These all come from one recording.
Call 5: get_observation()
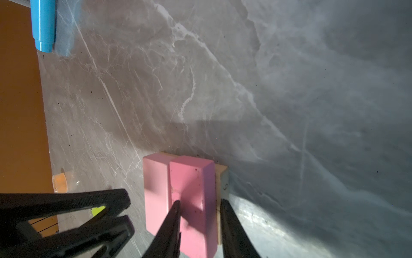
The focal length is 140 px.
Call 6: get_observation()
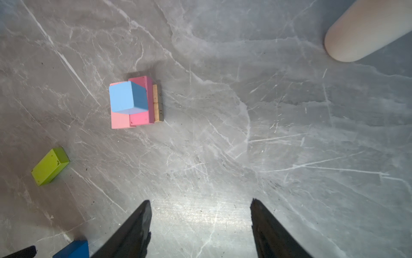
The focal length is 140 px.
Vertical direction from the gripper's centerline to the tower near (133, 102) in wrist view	up
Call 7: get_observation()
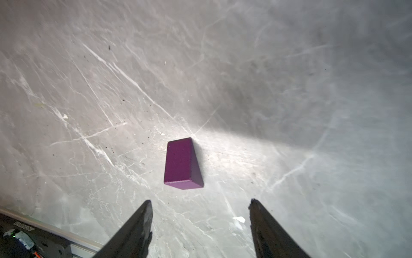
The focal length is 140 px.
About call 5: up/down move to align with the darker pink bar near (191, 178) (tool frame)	up: 0.02 m
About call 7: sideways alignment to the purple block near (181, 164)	left: 0.02 m
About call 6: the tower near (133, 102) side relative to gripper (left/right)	left
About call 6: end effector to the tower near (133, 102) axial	0.09 m
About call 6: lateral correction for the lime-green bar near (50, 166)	left
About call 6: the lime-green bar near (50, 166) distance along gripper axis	0.13 m
